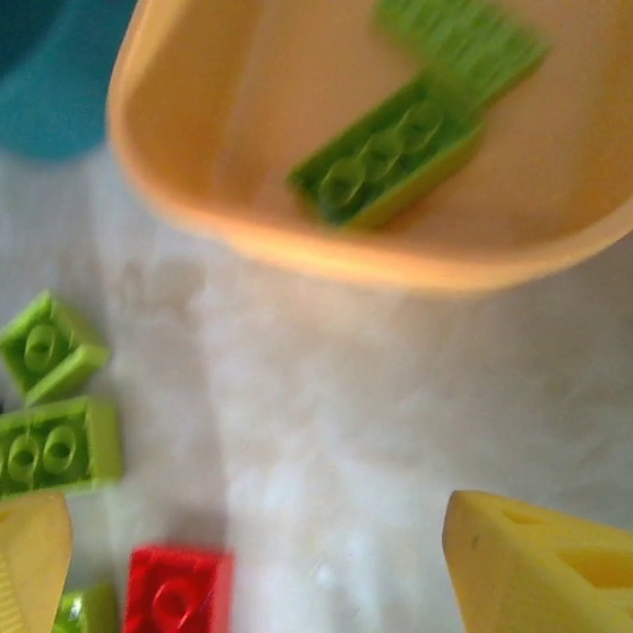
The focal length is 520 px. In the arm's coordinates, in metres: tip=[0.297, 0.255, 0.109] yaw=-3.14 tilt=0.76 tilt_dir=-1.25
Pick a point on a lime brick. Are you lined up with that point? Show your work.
Lime brick: pixel (387, 165)
Spot straight below the gripper: (335, 489)
Gap right in the picture ≈ 0.026 m
Gap up in the picture ≈ 0.110 m
Picture right, in the arm's axes = (cos(yaw), sin(yaw)) = (cos(-3.14), sin(-3.14)) = (-1.000, -0.002)
Picture up, in the arm's axes = (-sin(yaw), cos(yaw)) = (0.002, -1.000)
Move = gap right × picture right + gap up × picture up = 0.026 × (-1.000, -0.002) + 0.110 × (0.002, -1.000) = (-0.026, -0.110) m
Goal = tip + move = (0.297, 0.255) + (-0.026, -0.110) = (0.271, 0.145) m
Distance to move = √((-0.026)² + (-0.110)²) = 0.113 m
Lined up (within 0.02 m)? 0.113 ≥ 0.02, so no
